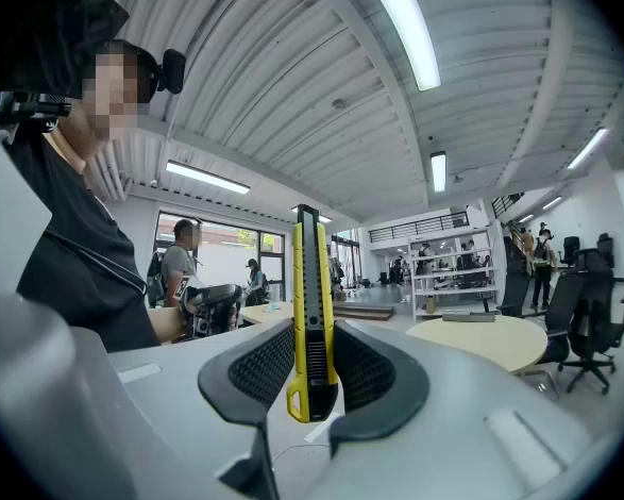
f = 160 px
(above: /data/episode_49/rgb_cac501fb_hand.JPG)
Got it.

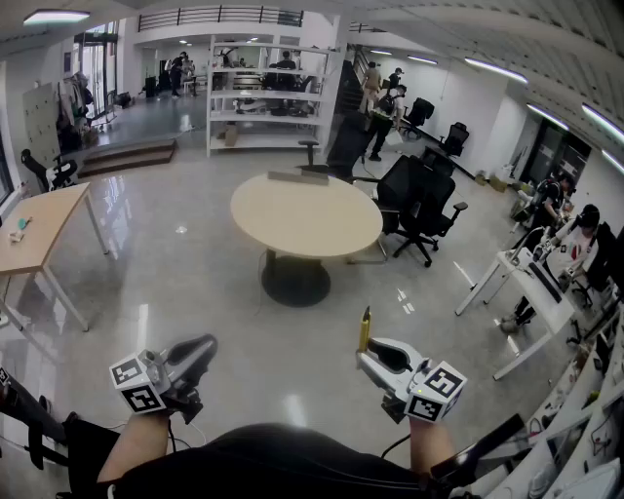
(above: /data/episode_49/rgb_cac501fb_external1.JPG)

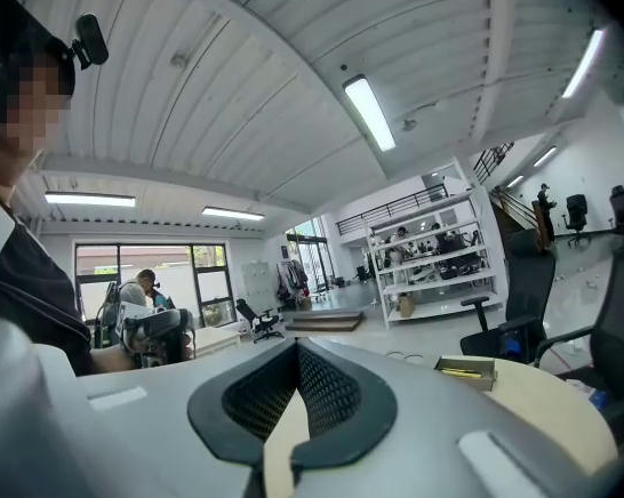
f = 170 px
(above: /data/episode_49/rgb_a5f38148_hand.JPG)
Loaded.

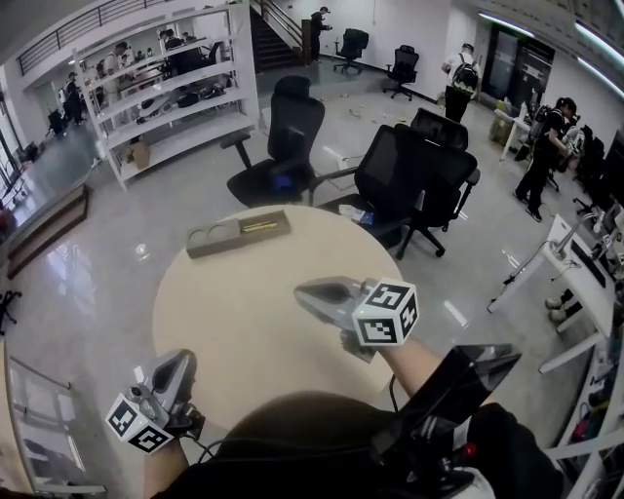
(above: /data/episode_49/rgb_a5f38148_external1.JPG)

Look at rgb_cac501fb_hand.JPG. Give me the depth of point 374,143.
6.0ft
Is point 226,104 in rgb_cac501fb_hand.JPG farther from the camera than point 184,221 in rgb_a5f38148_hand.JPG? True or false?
false
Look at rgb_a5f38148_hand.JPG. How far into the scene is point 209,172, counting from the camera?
6.7ft
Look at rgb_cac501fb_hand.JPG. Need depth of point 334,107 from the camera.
4.2ft
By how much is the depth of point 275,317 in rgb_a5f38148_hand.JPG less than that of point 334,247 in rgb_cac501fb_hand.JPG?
9.0ft
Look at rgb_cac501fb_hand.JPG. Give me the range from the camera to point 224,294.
0.9ft
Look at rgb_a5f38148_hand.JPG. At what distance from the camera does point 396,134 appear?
7.2ft
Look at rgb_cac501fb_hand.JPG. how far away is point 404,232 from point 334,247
13.3ft
